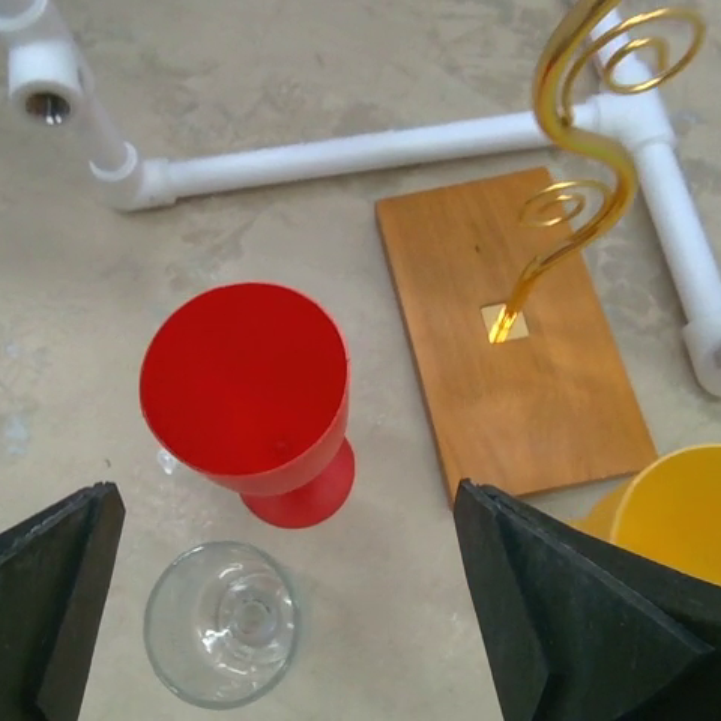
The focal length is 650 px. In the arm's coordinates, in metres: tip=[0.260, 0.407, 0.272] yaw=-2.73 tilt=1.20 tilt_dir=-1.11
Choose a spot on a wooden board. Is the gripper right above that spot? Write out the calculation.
Wooden board: pixel (539, 428)
Spot straight below the gripper: (347, 575)
Gap right in the image ~ 0.116 m
Gap up in the image ~ 0.079 m
Image right, in the arm's axes = (cos(yaw), sin(yaw)) = (cos(-2.73), sin(-2.73)) = (-0.916, -0.400)
Image up, in the arm's axes = (-sin(yaw), cos(yaw)) = (0.400, -0.916)
Move = gap right * image right + gap up * image up = 0.116 * (-0.916, -0.400) + 0.079 * (0.400, -0.916) = (-0.075, -0.119) m
Target = tip + move = (0.260, 0.407) + (-0.075, -0.119) = (0.185, 0.288) m
Length of the move = sqrt((-0.075)**2 + (-0.119)**2) = 0.141 m
Lined up (within 0.02 m)? 0.141 >= 0.02, so no
